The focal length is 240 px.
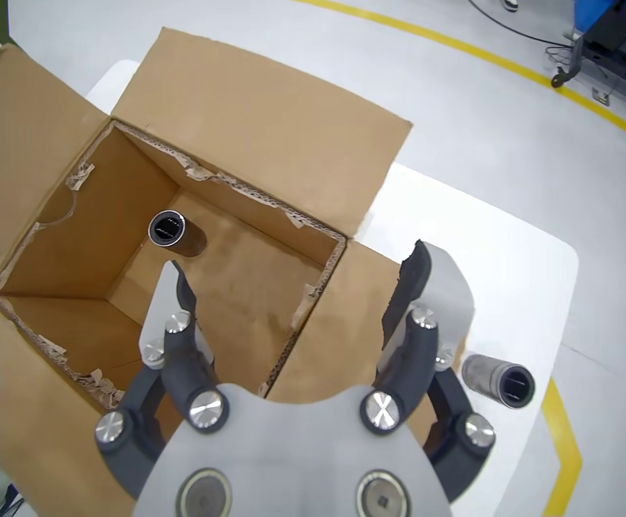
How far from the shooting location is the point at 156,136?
23.7 cm

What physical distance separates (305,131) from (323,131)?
16 mm

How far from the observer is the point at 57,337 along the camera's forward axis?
220 mm

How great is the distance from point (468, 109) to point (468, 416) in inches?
62.63

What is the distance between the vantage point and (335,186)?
0.684ft

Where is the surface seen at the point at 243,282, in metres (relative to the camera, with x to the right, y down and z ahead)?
(-0.091, 0.052, 0.354)

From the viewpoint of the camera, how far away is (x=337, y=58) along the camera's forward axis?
1.303 meters

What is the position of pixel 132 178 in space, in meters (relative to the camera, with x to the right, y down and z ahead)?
(-0.230, -0.094, 0.308)

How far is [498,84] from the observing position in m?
1.205

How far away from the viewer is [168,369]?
0.230 ft

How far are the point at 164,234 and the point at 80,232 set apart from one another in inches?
3.68

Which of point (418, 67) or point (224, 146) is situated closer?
point (224, 146)

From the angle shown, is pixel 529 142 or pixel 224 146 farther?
pixel 529 142

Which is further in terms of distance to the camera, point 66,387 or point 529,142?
point 529,142

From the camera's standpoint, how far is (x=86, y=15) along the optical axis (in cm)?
155.7

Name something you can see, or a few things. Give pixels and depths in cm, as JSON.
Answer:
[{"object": "box", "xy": [371, 297], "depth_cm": 19.4}]

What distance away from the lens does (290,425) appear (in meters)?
0.053

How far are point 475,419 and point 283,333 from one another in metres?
0.294
